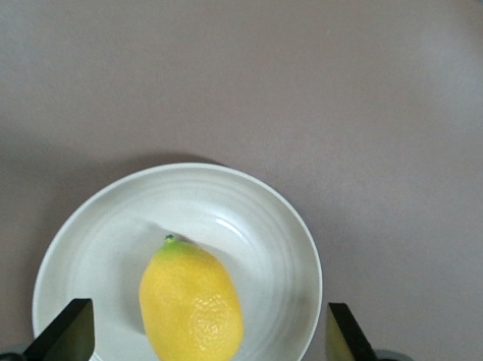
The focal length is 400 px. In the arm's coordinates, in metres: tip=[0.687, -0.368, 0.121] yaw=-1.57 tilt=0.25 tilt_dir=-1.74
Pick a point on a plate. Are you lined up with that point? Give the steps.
Plate: at (253, 214)
Going straight down, the gripper lands at: (186, 258)
Error right in the image ≈ 0.052 m
Error up in the image ≈ 0.016 m
Image right, in the arm's axes = (cos(yaw), sin(yaw)) = (cos(-1.57), sin(-1.57)) = (0.001, -1.000)
Image up, in the arm's axes = (-sin(yaw), cos(yaw)) = (1.000, 0.001)
Move = error right × image right + error up × image up = 0.052 × (0.001, -1.000) + 0.016 × (1.000, 0.001) = (0.016, -0.052) m
New position = tip + move = (0.687, -0.368) + (0.016, -0.052) = (0.703, -0.420) m
Distance to move = √(0.016² + (-0.052)²) = 0.054 m
Lined up (within 0.02 m)? 0.054 ≥ 0.02, so no
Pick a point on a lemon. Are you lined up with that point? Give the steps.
Lemon: at (193, 305)
Going straight down, the gripper lands at: (186, 258)
Error right in the image ≈ 0.001 m
Error up in the image ≈ -0.023 m
Image right, in the arm's axes = (cos(yaw), sin(yaw)) = (cos(-1.57), sin(-1.57)) = (0.001, -1.000)
Image up, in the arm's axes = (-sin(yaw), cos(yaw)) = (1.000, 0.001)
Move = error right × image right + error up × image up = 0.001 × (0.001, -1.000) + (-0.023) × (1.000, 0.001) = (-0.023, -0.001) m
New position = tip + move = (0.687, -0.368) + (-0.023, -0.001) = (0.664, -0.369) m
Distance to move = √((-0.023)² + (-0.001)²) = 0.023 m
Lined up (within 0.02 m)? 0.023 ≥ 0.02, so no
